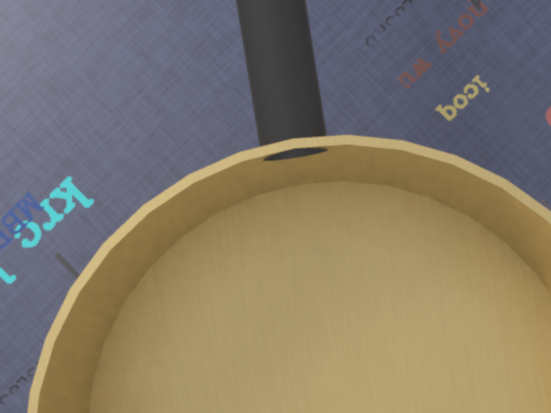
(1) What's the distance to the surface at (411,335) from the camera position? I need it in cm.
Solution: About 69.6 centimeters
(2) What's the camera's distance to the surface at (244,243)? I need it in cm.
Solution: About 70.0 centimeters
(3) Can you tell if the surface at (243,102) is more than 47 centimeters away from the camera? Reply YES or NO.
Solution: YES
(4) How far does the surface at (106,221) lie from the point of view of this shot? I need it in cm.
Solution: About 70.6 centimeters
(5) How far away from the viewer does the surface at (393,50) sit? I need it in cm.
Solution: About 70.7 centimeters
(6) please estimate depth for the surface at (225,334)
I need it in cm.
Solution: About 69.8 centimeters
(7) Tell me the distance from the viewpoint to the surface at (363,266). I need it in cm.
Solution: About 69.8 centimeters
